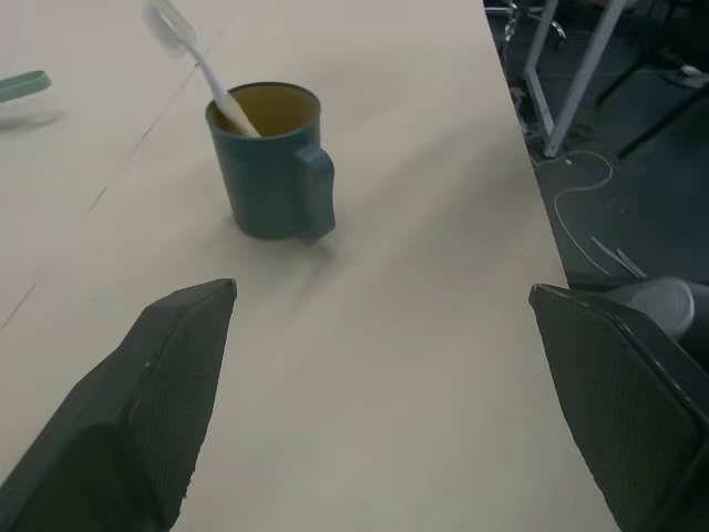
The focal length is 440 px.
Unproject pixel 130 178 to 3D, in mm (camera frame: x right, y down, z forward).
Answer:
(-201, -80, 389)

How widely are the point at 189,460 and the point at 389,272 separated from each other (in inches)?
9.52

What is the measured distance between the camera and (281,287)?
30.2 centimetres

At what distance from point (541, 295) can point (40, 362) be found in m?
0.301

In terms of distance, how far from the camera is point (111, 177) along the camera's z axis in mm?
391

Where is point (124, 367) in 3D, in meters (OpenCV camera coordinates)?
(-0.033, 0.015, 0.063)

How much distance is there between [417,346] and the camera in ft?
0.880

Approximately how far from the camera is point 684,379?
6.2 cm

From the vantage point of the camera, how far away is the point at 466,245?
32.6 centimetres

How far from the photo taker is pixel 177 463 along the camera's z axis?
0.228 feet

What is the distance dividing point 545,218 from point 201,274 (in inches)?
10.54

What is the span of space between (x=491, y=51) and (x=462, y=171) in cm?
27.1

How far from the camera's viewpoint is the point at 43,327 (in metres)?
0.288

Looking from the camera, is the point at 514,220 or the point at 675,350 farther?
the point at 514,220

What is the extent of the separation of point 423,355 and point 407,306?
0.037 m

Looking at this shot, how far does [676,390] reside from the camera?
6.1 cm

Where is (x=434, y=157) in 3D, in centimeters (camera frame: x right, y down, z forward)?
(7.4, -10.1, 40.2)

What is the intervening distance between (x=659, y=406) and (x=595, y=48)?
1.578 m

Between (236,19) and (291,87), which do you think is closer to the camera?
(291,87)

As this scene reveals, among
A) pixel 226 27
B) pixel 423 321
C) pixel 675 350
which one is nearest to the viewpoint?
pixel 675 350

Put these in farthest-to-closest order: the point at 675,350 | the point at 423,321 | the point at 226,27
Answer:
the point at 226,27 > the point at 423,321 > the point at 675,350

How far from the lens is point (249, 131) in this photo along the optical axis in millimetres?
290

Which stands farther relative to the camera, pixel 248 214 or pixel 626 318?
pixel 248 214
